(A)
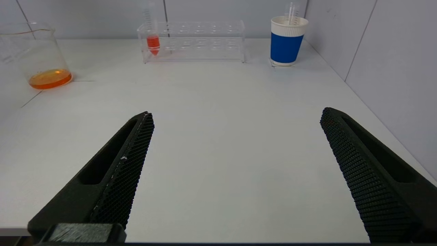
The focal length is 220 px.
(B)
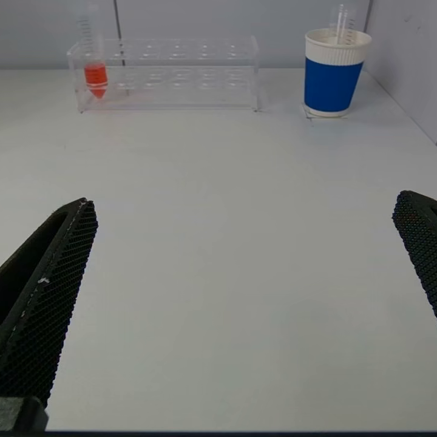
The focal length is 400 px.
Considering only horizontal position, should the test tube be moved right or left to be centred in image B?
right
